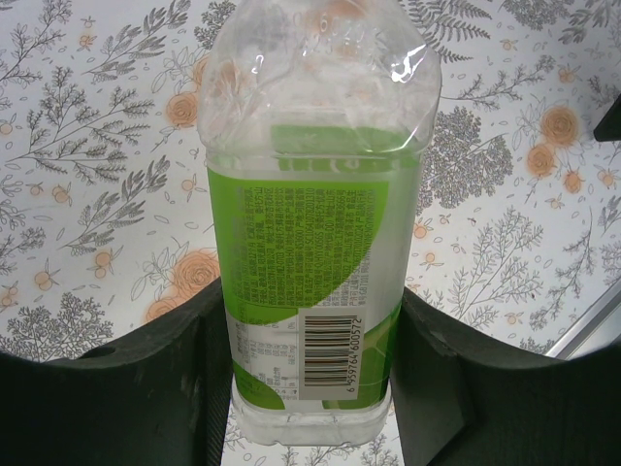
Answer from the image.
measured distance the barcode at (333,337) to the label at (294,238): 3 centimetres
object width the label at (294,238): 4 centimetres
